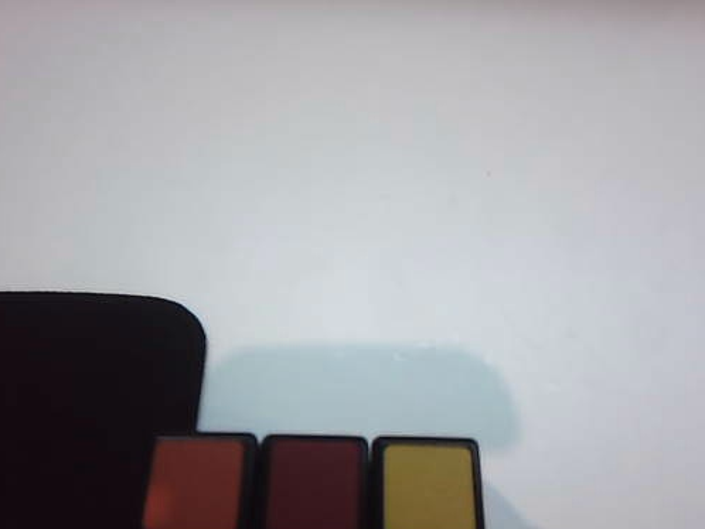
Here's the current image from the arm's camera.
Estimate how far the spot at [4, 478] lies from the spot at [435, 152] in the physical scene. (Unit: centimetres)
about 15.1 cm
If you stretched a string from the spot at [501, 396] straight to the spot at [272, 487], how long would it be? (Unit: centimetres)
about 8.5 cm
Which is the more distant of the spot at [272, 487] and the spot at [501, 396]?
the spot at [501, 396]
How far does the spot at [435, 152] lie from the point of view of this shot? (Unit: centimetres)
about 20.8 cm
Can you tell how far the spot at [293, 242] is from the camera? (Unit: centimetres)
about 19.2 cm
